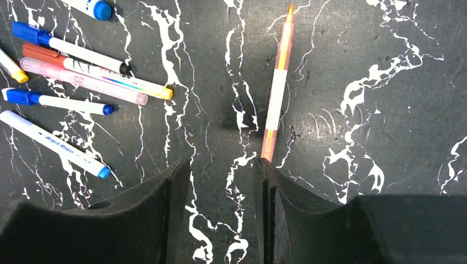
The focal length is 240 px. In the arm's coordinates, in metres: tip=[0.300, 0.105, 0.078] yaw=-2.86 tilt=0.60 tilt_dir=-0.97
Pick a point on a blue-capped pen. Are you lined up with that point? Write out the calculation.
Blue-capped pen: pixel (25, 97)
Where the gripper would land if lowered vertically: (238, 131)
Offset right in the picture ≈ -0.202 m
Offset up in the picture ≈ 0.027 m
Picture right, in the arm's axes = (cos(yaw), sin(yaw)) = (cos(-2.86), sin(-2.86)) = (-0.961, -0.278)
Picture up, in the arm's axes = (-sin(yaw), cos(yaw)) = (0.278, -0.961)
Move = offset right × picture right + offset up × picture up = -0.202 × (-0.961, -0.278) + 0.027 × (0.278, -0.961) = (0.202, 0.030) m
Target = tip + move = (0.300, 0.105) + (0.202, 0.030) = (0.502, 0.135) m
Length of the move = √(0.202² + 0.030²) = 0.204 m
Lined up (within 0.02 m)? 0.204 ≥ 0.02, so no
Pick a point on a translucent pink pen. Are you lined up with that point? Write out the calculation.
Translucent pink pen: pixel (34, 66)
Where the gripper would land if lowered vertically: (238, 131)
Offset right in the picture ≈ -0.185 m
Offset up in the picture ≈ 0.056 m
Picture right, in the arm's axes = (cos(yaw), sin(yaw)) = (cos(-2.86), sin(-2.86)) = (-0.961, -0.278)
Picture up, in the arm's axes = (-sin(yaw), cos(yaw)) = (0.278, -0.961)
Move = offset right × picture right + offset up × picture up = -0.185 × (-0.961, -0.278) + 0.056 × (0.278, -0.961) = (0.193, -0.002) m
Target = tip + move = (0.300, 0.105) + (0.193, -0.002) = (0.493, 0.103) m
Length of the move = √(0.193² + (-0.002)²) = 0.193 m
Lined up (within 0.02 m)? 0.193 ≥ 0.02, so no
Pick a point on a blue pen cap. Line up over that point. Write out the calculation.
Blue pen cap: pixel (33, 35)
Where the gripper would land if lowered vertically: (238, 131)
Offset right in the picture ≈ -0.175 m
Offset up in the picture ≈ 0.081 m
Picture right, in the arm's axes = (cos(yaw), sin(yaw)) = (cos(-2.86), sin(-2.86)) = (-0.961, -0.278)
Picture up, in the arm's axes = (-sin(yaw), cos(yaw)) = (0.278, -0.961)
Move = offset right × picture right + offset up × picture up = -0.175 × (-0.961, -0.278) + 0.081 × (0.278, -0.961) = (0.191, -0.029) m
Target = tip + move = (0.300, 0.105) + (0.191, -0.029) = (0.491, 0.076) m
Length of the move = √(0.191² + (-0.029)²) = 0.193 m
Lined up before moving (within 0.02 m)? 0.193 ≥ 0.02, so no
